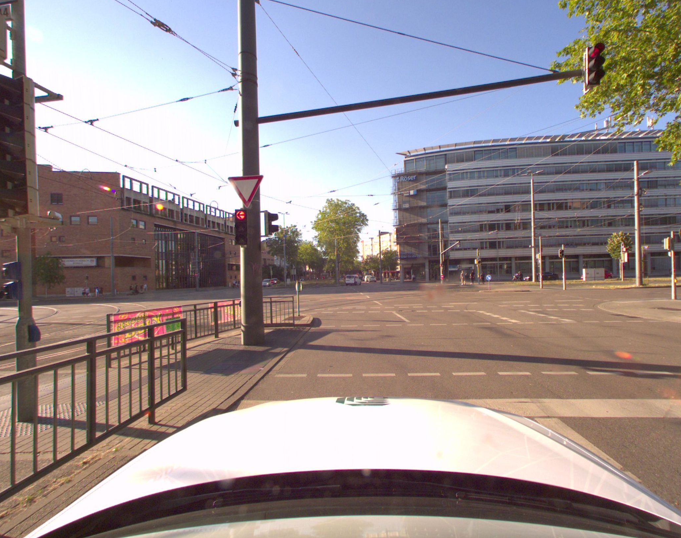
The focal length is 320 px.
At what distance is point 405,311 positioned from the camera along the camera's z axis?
44.9 feet

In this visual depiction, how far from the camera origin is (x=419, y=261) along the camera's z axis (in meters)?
62.5

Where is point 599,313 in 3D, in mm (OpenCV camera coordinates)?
(9805, 1672, 11518)

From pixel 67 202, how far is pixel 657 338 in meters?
71.5

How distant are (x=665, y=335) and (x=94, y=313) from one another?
80.1 ft

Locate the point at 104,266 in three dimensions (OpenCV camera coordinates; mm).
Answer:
(-38935, -317, 55507)

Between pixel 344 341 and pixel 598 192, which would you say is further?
pixel 598 192

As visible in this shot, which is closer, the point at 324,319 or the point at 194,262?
the point at 324,319

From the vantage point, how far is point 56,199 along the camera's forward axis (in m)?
55.0

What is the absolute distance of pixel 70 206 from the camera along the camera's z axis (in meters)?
55.1

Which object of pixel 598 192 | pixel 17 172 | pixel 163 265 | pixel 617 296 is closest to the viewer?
pixel 17 172

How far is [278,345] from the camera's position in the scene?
24.4 feet

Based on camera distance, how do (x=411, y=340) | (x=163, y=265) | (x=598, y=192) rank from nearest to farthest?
(x=411, y=340)
(x=598, y=192)
(x=163, y=265)

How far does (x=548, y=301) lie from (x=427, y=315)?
8.80m

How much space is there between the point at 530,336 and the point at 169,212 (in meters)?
74.7

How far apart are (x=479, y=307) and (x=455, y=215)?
48.6 metres

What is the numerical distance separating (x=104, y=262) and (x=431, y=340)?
6317 centimetres

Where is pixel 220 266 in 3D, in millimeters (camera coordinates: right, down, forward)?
(-29109, -619, 80178)

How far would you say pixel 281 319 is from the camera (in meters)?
11.3

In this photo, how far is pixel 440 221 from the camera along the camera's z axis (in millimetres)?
57463

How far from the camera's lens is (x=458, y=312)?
1284 centimetres

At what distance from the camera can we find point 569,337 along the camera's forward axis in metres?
7.46

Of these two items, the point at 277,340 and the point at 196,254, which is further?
the point at 196,254
